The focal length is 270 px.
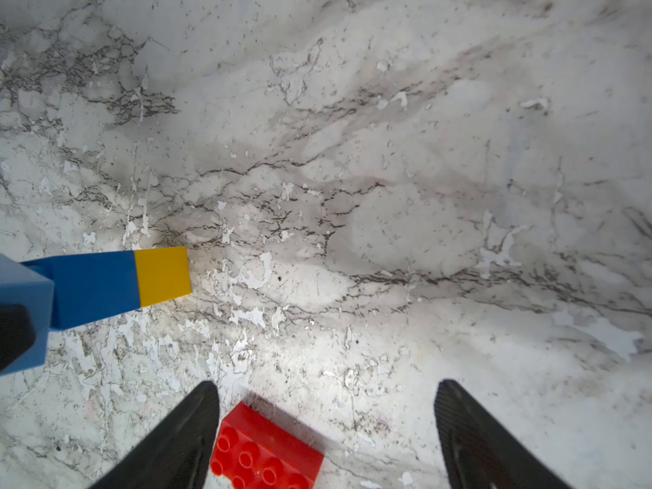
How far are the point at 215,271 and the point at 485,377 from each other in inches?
6.64

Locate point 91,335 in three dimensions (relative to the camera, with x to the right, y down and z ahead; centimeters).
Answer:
(-19.7, 7.2, 22.5)

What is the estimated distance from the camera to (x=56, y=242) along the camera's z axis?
0.762 ft

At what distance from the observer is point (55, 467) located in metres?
0.247

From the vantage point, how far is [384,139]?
151 mm

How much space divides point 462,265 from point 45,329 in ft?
0.564

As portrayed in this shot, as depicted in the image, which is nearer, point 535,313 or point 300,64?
point 535,313

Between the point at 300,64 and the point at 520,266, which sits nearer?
the point at 520,266

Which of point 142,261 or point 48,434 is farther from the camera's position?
point 48,434

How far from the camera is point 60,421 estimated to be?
24.2cm

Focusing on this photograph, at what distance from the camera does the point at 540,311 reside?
0.440 ft

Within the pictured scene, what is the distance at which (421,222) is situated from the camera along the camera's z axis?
0.484 feet

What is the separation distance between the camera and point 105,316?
0.446 feet

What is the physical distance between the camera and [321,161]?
16.2 centimetres

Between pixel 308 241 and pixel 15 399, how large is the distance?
13.36 inches

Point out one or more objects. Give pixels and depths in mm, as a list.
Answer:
- loose red brick (265, 453): 160 mm

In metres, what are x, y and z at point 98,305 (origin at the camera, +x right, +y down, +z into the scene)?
(-0.113, 0.028, 0.133)
